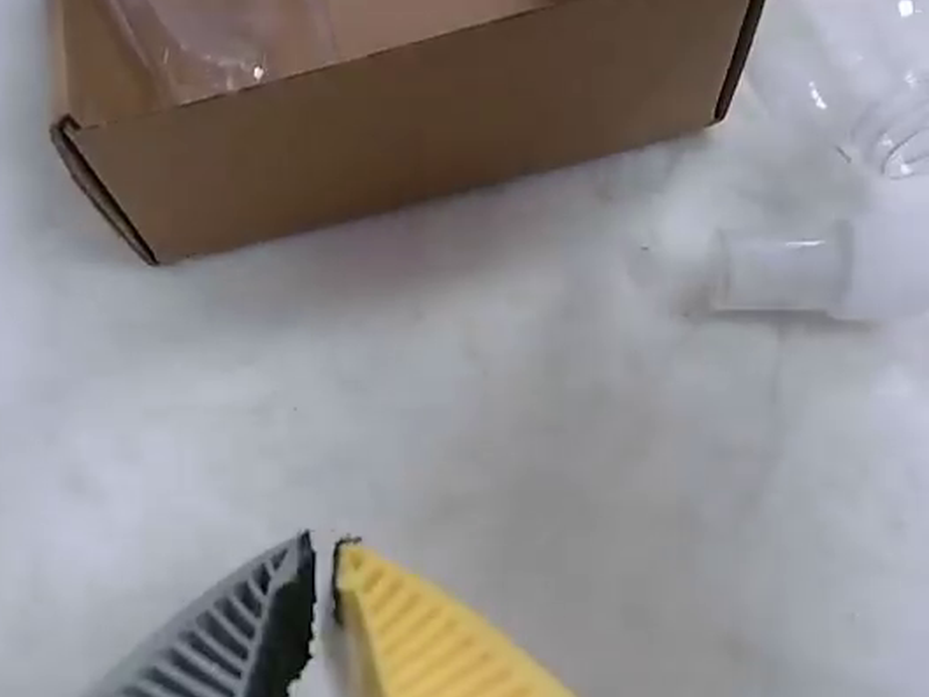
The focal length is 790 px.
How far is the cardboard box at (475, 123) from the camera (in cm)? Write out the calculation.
True size ≈ 15.8 cm
Edges: (53, 123), (710, 123)
Size in the image = 710 − 53 = 657 px
Distance from the camera = focal length × true size / size in the image = 790 × 15.8 / 657 = 19.0 cm
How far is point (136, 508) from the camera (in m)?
0.190
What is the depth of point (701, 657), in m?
0.157
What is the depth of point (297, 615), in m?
0.118
